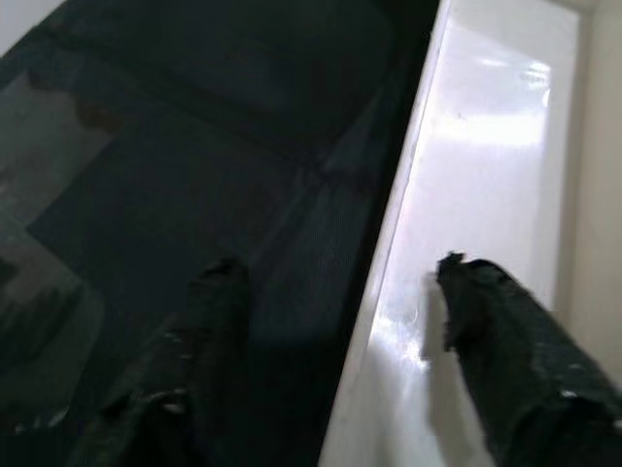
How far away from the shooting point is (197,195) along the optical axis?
0.141 metres

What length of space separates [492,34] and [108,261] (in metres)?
0.197

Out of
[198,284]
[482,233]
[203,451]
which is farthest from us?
[482,233]

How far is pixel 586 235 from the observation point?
0.138m

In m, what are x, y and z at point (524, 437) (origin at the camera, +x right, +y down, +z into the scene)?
(0.034, 0.034, 0.063)

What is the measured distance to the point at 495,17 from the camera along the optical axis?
0.195m

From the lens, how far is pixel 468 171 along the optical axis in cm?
14.8

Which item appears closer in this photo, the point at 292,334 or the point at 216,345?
the point at 216,345

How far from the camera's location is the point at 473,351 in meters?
0.080

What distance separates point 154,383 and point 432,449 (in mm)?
79

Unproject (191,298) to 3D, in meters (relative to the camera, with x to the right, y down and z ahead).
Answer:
(-0.025, 0.015, 0.081)

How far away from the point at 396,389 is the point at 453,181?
0.077 metres

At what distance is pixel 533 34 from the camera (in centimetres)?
19.2

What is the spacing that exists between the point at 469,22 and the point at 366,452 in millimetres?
193

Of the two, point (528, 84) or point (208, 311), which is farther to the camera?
point (528, 84)

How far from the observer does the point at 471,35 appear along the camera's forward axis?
0.189 meters

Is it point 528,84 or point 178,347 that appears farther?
point 528,84

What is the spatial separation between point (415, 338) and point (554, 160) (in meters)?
0.103

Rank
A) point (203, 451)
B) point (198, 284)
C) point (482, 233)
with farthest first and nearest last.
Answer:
point (482, 233), point (198, 284), point (203, 451)

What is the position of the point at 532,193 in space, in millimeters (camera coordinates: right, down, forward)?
(85, -13, 151)

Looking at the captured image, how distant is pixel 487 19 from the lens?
0.637 ft

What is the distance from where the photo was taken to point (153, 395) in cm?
5.9
